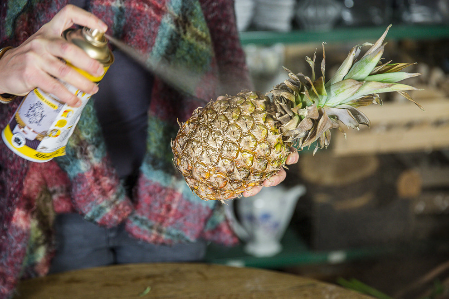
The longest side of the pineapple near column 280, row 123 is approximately 29 cm.
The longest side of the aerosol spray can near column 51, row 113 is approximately 16 cm.
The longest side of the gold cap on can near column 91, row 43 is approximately 5 cm.
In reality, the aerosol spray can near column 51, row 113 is 6 cm wide.
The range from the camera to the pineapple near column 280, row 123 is 69 cm.
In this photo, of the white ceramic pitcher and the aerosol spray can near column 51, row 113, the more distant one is the white ceramic pitcher.
